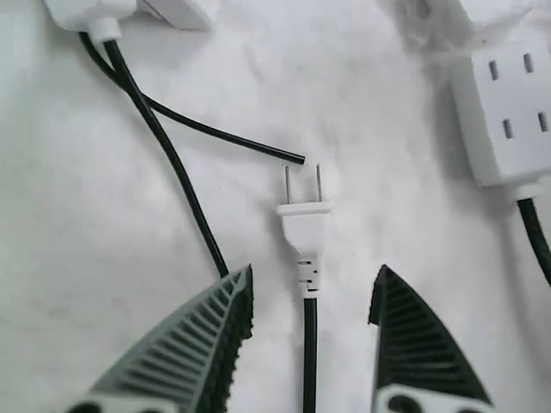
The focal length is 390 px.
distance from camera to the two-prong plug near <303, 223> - 15.4 cm
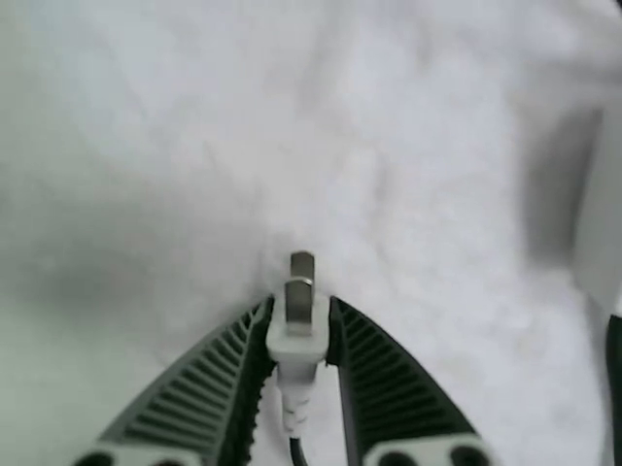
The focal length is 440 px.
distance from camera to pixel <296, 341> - 11.0 cm
